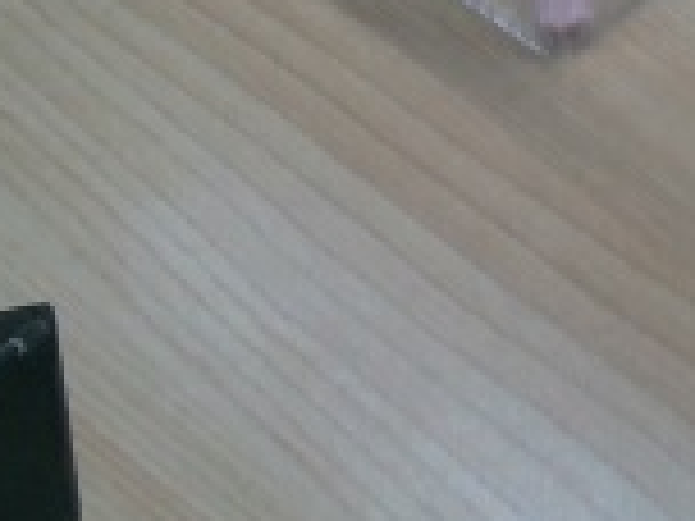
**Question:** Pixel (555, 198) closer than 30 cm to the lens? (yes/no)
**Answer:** Yes.

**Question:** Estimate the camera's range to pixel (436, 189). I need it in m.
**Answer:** Looks like 0.219 m.

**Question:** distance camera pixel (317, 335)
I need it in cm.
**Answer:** Depth: 20.2 cm.

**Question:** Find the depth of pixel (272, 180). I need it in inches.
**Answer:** It's about 8.8 in away.

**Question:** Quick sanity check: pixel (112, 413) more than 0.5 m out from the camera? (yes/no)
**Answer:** No.

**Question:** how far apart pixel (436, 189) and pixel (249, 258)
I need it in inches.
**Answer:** The distance is about 1.7 in.

